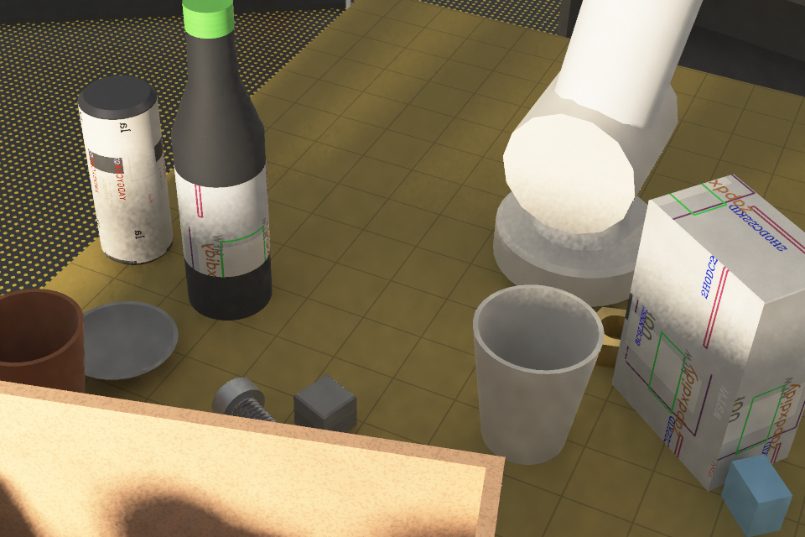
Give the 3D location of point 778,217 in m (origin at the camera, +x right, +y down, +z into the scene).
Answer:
(0.219, -0.029, 0.700)

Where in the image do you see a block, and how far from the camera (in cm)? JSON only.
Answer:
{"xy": [325, 406], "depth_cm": 74.6}

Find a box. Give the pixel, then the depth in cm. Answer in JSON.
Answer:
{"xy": [716, 327], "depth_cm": 68.5}

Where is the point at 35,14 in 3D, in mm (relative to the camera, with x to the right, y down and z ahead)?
(-774, -535, 2541)

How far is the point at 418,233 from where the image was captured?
3.044ft

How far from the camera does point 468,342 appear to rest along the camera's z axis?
0.836m

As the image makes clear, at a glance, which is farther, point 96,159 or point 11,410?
point 96,159

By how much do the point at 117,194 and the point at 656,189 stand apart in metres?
0.430

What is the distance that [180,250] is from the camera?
903 mm

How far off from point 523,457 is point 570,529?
5.5 centimetres

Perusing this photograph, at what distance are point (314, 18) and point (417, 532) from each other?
7.028 ft

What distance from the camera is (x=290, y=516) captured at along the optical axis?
572 mm

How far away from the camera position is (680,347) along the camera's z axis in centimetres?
72.3

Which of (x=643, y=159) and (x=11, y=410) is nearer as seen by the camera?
(x=11, y=410)

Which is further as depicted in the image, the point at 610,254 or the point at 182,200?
the point at 610,254

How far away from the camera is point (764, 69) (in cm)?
201.6

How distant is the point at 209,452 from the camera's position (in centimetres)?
55.3

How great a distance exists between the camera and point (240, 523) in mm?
583

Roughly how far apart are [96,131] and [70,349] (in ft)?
0.586
